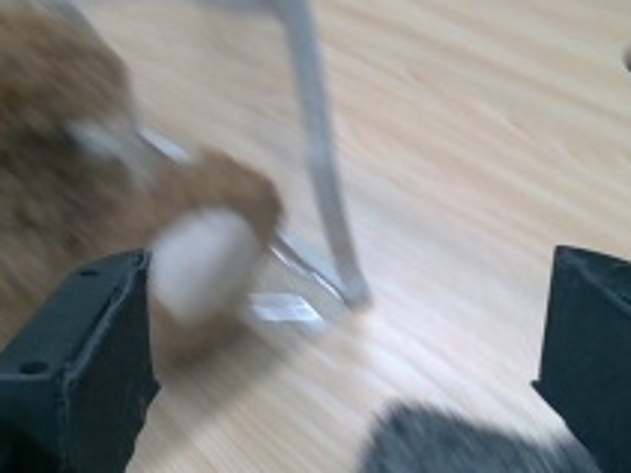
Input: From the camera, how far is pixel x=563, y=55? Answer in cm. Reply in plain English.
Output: From where the picture was taken, pixel x=563, y=55 is about 42.8 cm away.
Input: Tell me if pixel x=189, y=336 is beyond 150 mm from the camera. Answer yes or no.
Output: yes
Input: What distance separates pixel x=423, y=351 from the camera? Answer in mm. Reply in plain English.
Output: The depth of pixel x=423, y=351 is 294 mm.
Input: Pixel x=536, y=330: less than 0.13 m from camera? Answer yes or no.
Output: no
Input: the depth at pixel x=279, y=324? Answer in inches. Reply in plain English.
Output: From the lens, pixel x=279, y=324 is about 12.2 in away.
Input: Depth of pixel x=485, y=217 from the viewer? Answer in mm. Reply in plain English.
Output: The z-distance from the camera to pixel x=485, y=217 is 342 mm.
